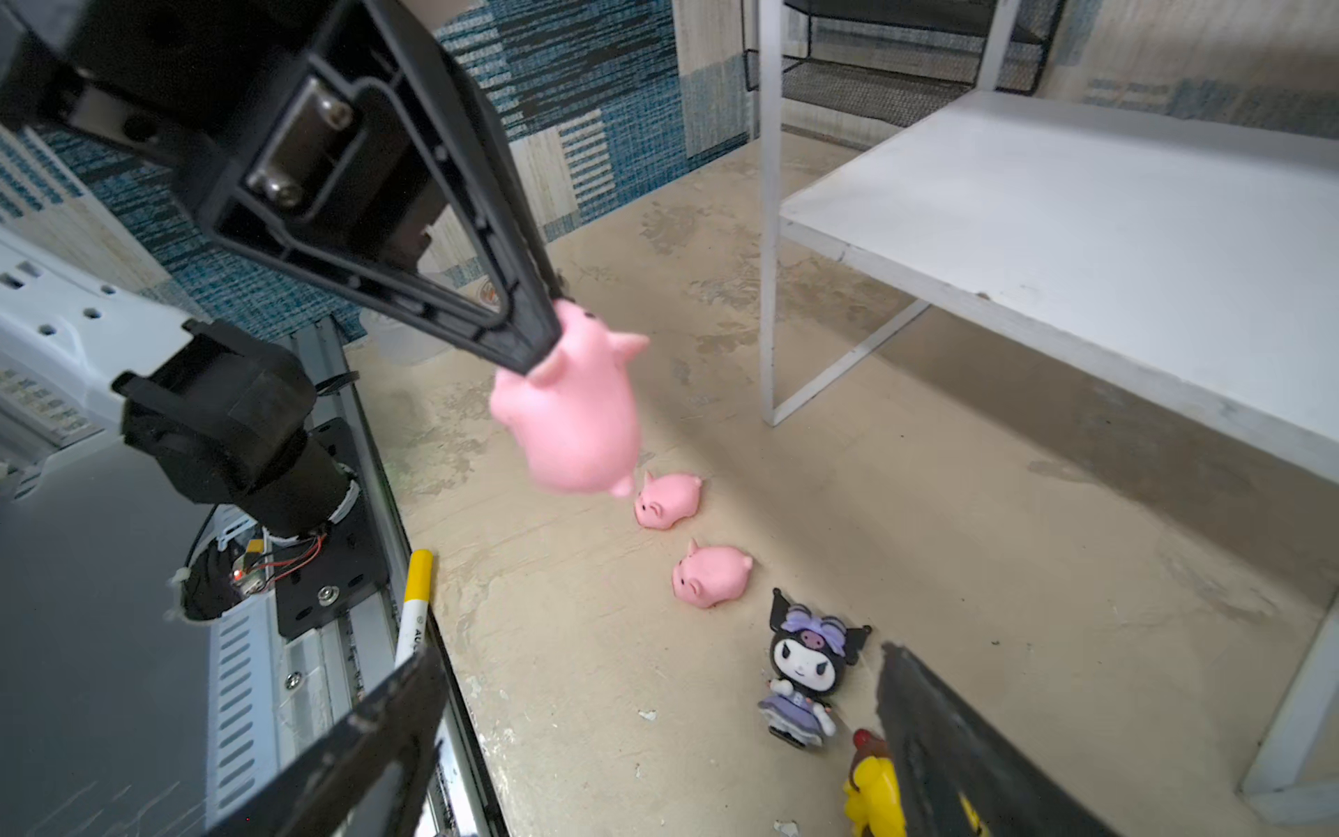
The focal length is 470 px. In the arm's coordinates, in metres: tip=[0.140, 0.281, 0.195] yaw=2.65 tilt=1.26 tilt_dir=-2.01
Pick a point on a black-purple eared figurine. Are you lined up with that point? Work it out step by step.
Black-purple eared figurine: at (807, 667)
Where the gripper would land if it went straight down: (719, 818)
Gap right in the image ≈ 0.051 m
Gap up in the image ≈ 0.050 m
Image right, in the arm's axes = (cos(yaw), sin(yaw)) = (cos(2.65), sin(2.65)) = (-0.882, 0.472)
Image up, in the arm's axes = (-sin(yaw), cos(yaw)) = (-0.472, -0.882)
Move = gap right × image right + gap up × image up = 0.051 × (-0.882, 0.472) + 0.050 × (-0.472, -0.882) = (-0.069, -0.020) m
Target = tip + move = (0.140, 0.281) + (-0.069, -0.020) = (0.071, 0.261) m
Length of the move = √((-0.069)² + (-0.020)²) = 0.072 m
Lined up (within 0.02 m)? 0.072 ≥ 0.02, so no
